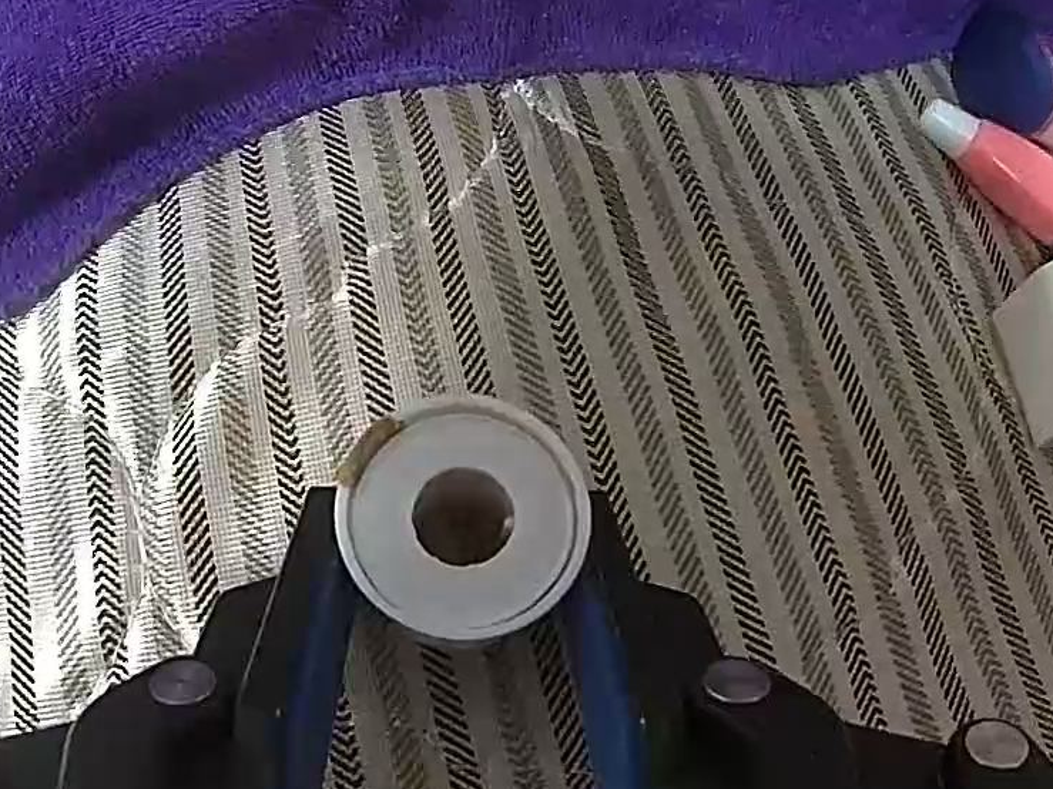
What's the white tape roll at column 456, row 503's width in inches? 1.2
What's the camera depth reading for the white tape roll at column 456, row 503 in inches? 4.2
